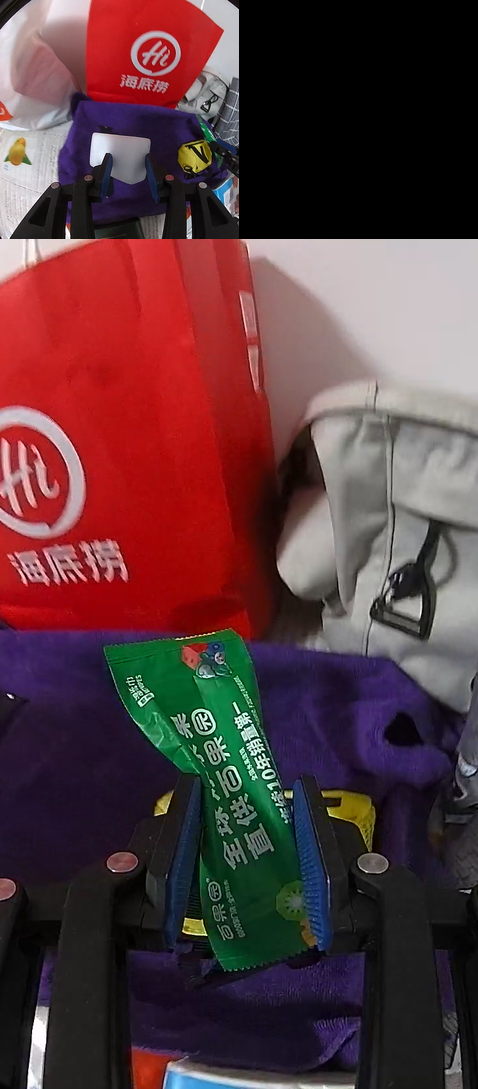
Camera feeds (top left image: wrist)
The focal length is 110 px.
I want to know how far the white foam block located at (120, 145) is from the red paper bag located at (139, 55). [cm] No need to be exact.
approx. 14 cm

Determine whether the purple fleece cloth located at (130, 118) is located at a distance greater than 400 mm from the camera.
no

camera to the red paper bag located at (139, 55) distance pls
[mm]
approx. 159 mm

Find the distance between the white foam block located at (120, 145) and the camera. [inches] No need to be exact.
approx. 5 in

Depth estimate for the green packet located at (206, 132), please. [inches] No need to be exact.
approx. 7 in

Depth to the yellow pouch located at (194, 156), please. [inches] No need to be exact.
approx. 8 in

